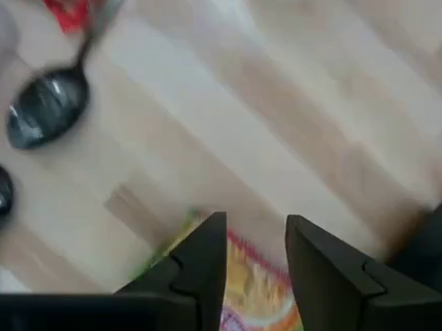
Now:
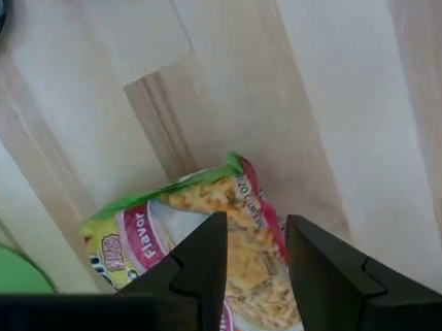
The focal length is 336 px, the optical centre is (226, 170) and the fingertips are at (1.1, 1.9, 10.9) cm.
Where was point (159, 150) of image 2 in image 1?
[141, 234]
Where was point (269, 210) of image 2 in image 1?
[234, 238]
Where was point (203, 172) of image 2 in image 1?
[176, 230]
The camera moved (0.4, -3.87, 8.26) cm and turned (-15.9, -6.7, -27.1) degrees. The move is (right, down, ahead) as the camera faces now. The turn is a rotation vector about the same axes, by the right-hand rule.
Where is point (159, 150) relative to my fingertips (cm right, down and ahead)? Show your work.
In image 1: (141, 234)
Lens distortion: small
Corrected for the turn = (141, 234) rotated by (15.9, 6.7, 27.1) degrees = (183, 107)
Disparity in y = 107 - 150 = -43 px
Pixels from centre = 107 - 170 = -63 px
Depth = (focal length · move down - pixels from centre · move ahead) / disparity = (336 · (-3.87) - (-63) · 8.26) / (-43) = (-1300.32 - (-520.38)) / (-43) = -779.94 / (-43) = 18.1 cm
Right of the camera = (x - centre x) · depth / focal length = (159 - 226) · 18.1 / 336 = -3.6 cm
Down from the camera = (y - centre y) · depth / focal length = (150 - 170) · 18.1 / 336 = -1.1 cm
From the fingertips = (right, down, depth) - fingertips = (-3.6, -1.1, 18.1) - (1.1, 1.9, 10.9) = (-4.7, -3.0, 7.2) cm
Between the fingers? no
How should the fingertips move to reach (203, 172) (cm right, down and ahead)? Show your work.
In image 1: (176, 230)
Lens distortion: small
Corrected for the turn = (176, 230) rotated by (15.9, 6.7, 27.1) degrees = (215, 119)
Disparity in y = 119 - 172 = -53 px
Pixels from centre = 119 - 170 = -51 px
Depth = (focal length · move down - pixels from centre · move ahead) / disparity = (336 · (-3.87) - (-51) · 8.26) / (-53) = (-1300.32 - (-421.26)) / (-53) = -879.06 / (-53) = 16.6 cm
Right of the camera = (x - centre x) · depth / focal length = (203 - 226) · 16.6 / 336 = -1.1 cm
Down from the camera = (y - centre y) · depth / focal length = (172 - 170) · 16.6 / 336 = 0.1 cm
From the fingertips = (right, down, depth) - fingertips = (-1.1, 0.1, 16.6) - (1.1, 1.9, 10.9) = (-2.2, -1.8, 5.7) cm
Between the fingers? no
